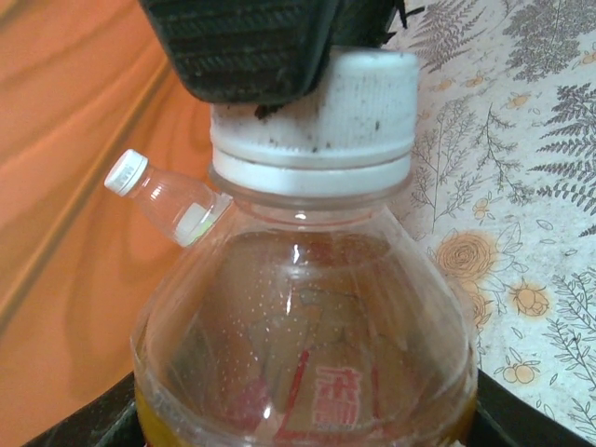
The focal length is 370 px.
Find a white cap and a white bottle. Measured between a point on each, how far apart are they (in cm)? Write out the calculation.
White cap: at (123, 177), depth ≈ 30.0 cm
White bottle: at (179, 204), depth ≈ 32.7 cm
Offset across the image ≈ 4.3 cm
Depth offset = 32.7 - 30.0 = 2.7 cm
Distance = √(offset across the image² + depth offset²) = √(4.3² + 2.7²) = 5.1 cm
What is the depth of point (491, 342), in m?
0.228
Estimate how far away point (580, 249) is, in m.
0.221
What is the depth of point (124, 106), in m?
0.599
